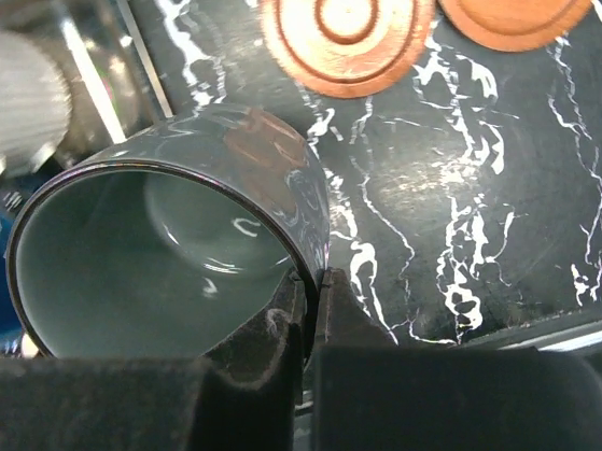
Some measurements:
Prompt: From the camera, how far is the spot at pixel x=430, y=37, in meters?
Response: 0.301 meters

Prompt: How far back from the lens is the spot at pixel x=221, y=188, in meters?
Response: 0.117 meters

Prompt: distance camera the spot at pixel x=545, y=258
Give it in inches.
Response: 13.5 inches

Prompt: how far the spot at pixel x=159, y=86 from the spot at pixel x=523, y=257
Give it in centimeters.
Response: 28.9 centimeters

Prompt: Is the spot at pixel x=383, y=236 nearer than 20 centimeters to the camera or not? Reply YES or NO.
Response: NO

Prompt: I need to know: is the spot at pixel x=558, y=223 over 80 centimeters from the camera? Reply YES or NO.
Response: NO

